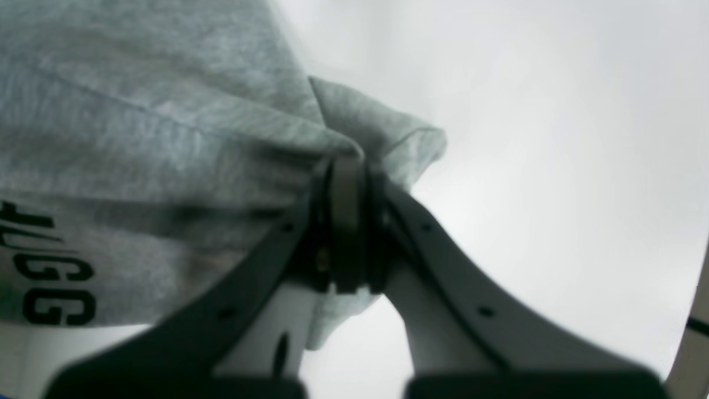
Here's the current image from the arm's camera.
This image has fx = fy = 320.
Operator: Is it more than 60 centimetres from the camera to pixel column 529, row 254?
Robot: no
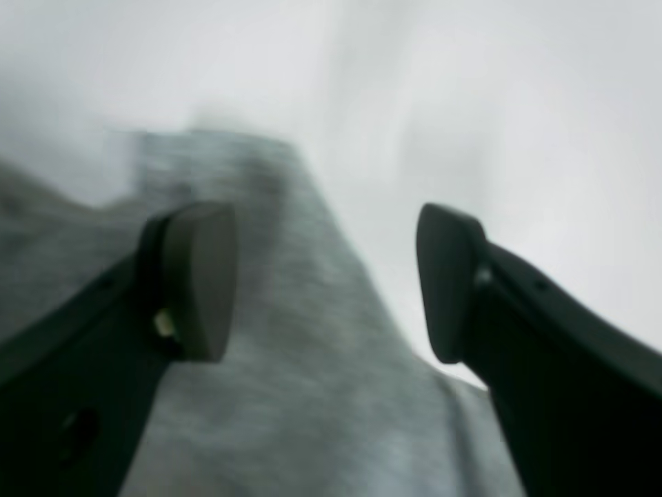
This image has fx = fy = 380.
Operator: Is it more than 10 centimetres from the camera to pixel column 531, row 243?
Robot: yes
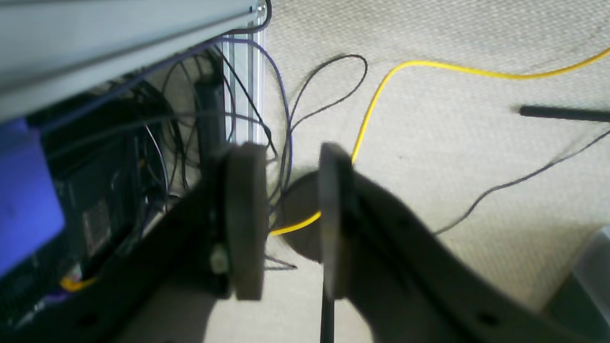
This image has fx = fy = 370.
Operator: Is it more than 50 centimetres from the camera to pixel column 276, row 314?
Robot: yes
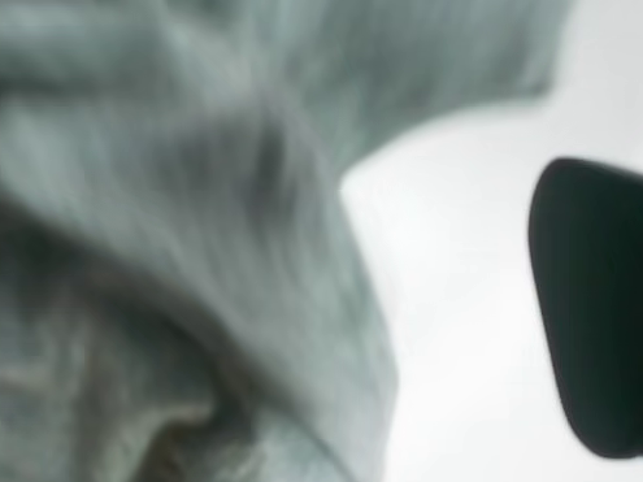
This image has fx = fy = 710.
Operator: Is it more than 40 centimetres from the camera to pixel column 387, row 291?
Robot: no
